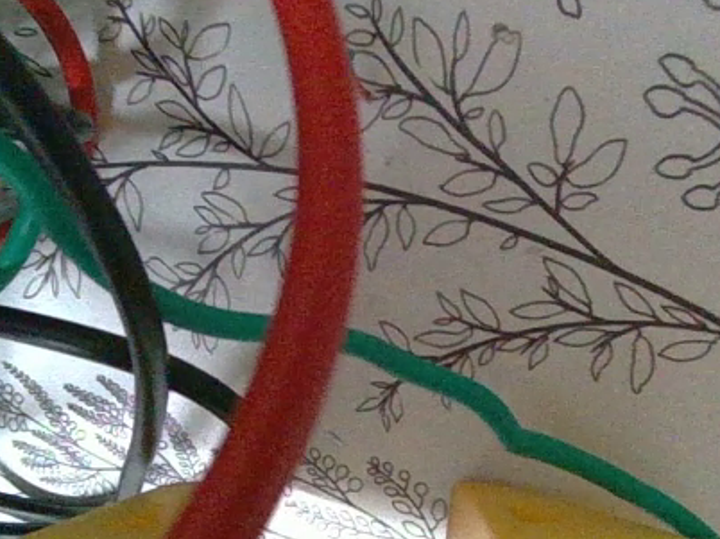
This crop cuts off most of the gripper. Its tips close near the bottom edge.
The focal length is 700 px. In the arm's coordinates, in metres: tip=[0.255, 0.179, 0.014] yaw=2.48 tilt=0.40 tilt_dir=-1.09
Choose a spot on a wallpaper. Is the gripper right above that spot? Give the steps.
Wallpaper: at (620, 25)
Going straight down, the gripper lands at: (347, 492)
Error right in the picture ≈ 0.030 m
Error up in the picture ≈ 0.062 m
Picture right, in the arm's axes = (cos(yaw), sin(yaw)) = (cos(2.48), sin(2.48)) = (-0.789, 0.614)
Picture up, in the arm's axes = (-sin(yaw), cos(yaw)) = (-0.614, -0.789)
Move = error right × picture right + error up × picture up = 0.030 × (-0.789, 0.614) + 0.062 × (-0.614, -0.789) = (-0.062, -0.030) m
New position = tip + move = (0.255, 0.179) + (-0.062, -0.030) = (0.193, 0.149) m
Length of the move = √((-0.062)² + (-0.030)²) = 0.069 m
Lined up (within 0.02 m)? 0.069 ≥ 0.02, so no
